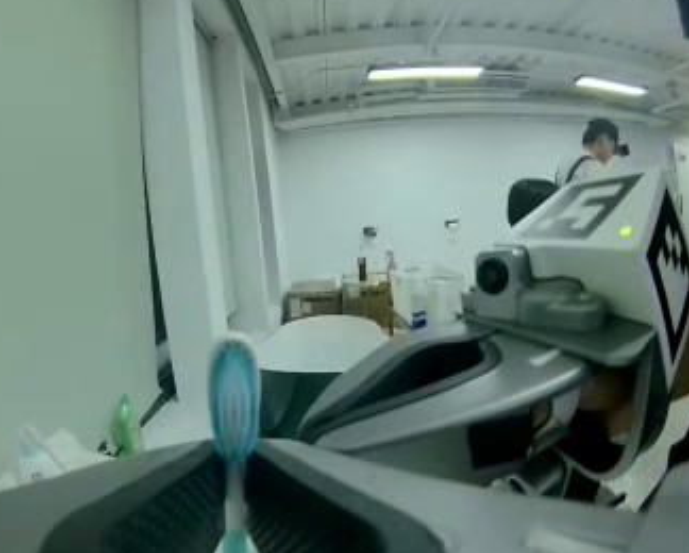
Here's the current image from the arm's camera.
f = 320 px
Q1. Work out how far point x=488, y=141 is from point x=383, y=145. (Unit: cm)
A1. roughly 139 centimetres

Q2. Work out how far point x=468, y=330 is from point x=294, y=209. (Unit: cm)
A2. roughly 403 centimetres

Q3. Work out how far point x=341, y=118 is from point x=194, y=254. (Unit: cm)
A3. roughly 326 centimetres

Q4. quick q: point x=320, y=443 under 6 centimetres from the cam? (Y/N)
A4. N

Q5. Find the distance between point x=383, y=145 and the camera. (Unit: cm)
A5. roughly 405 centimetres

